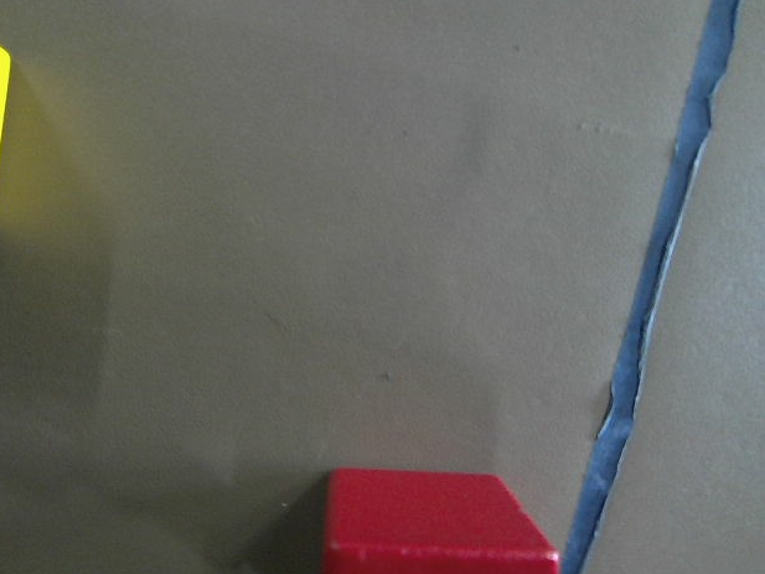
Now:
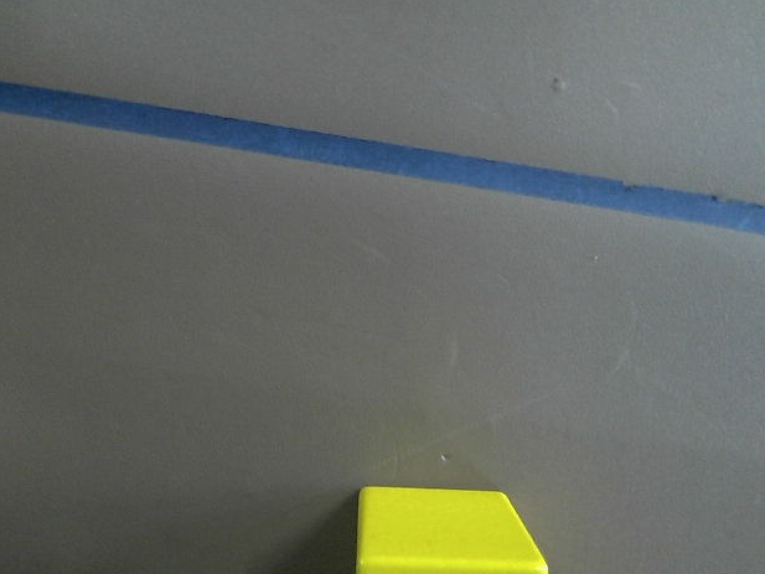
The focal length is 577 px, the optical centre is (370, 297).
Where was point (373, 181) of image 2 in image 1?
out of view
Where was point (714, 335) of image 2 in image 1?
out of view
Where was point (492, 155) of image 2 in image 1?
out of view
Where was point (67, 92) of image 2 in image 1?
out of view
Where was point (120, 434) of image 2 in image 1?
out of view
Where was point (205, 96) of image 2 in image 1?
out of view
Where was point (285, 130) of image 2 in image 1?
out of view
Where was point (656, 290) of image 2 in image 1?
out of view
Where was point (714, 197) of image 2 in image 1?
out of view
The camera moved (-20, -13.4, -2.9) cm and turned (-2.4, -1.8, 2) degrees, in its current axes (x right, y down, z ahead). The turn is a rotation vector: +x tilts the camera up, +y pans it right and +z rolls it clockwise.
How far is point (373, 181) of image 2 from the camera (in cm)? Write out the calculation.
In image 1: out of view, so can't triangulate
Estimated depth ~ 19.3 cm
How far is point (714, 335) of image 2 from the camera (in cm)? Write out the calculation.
In image 1: out of view, so can't triangulate
Estimated depth ~ 19.7 cm
